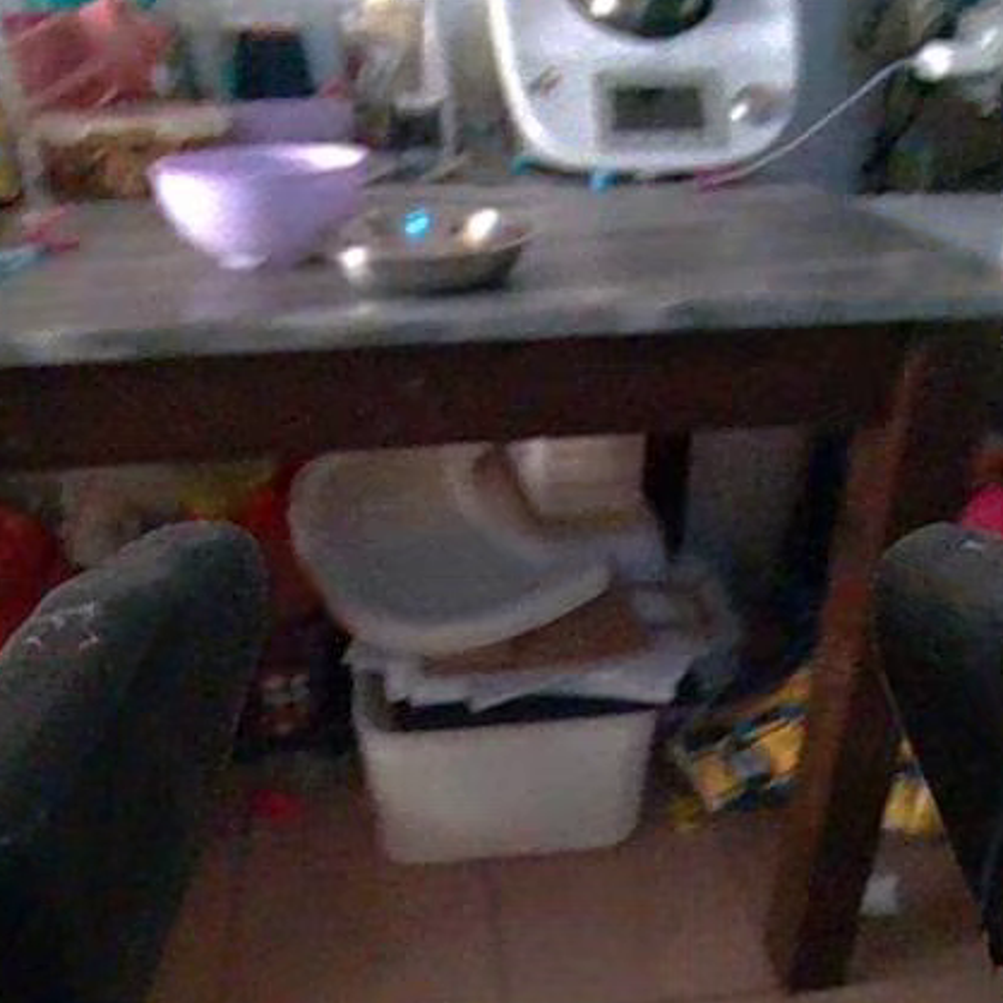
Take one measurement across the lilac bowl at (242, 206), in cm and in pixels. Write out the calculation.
Physical size: about 12.8 cm
Edges: (159, 206), (358, 206)
Apparent size = 358 - 159 = 199 px
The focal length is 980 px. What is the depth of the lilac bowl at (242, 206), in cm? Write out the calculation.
Depth = focal length * physical size / apparent size = 980 * 12.8 / 199 = 63.0 cm
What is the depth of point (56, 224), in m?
0.77
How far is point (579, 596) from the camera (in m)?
1.07
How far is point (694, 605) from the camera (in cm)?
110.1
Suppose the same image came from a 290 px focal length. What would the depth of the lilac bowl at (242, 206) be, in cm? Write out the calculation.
Depth = focal length * physical size / apparent size = 290 * 12.8 / 199 = 18.7 cm
